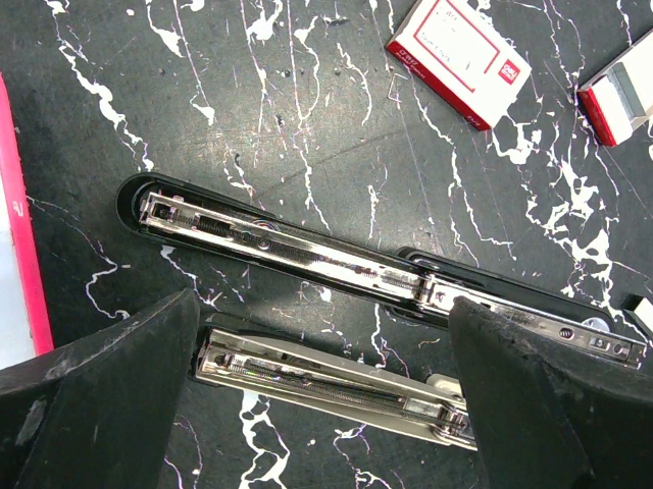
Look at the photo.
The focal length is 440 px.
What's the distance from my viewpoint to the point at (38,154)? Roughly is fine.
7 inches
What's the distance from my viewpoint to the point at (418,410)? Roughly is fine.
9 inches
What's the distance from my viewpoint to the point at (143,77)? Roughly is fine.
8 inches
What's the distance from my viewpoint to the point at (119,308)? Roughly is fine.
8 inches
